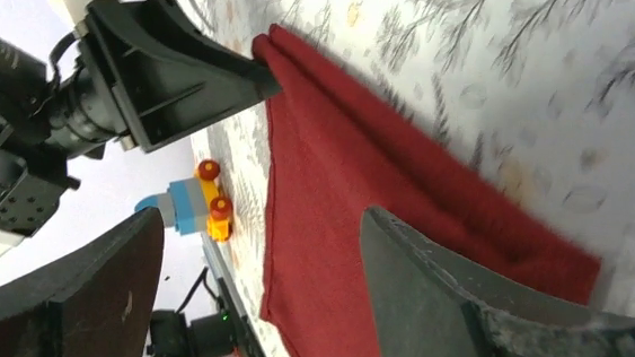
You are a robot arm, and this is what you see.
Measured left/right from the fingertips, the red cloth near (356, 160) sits 4 cm right.
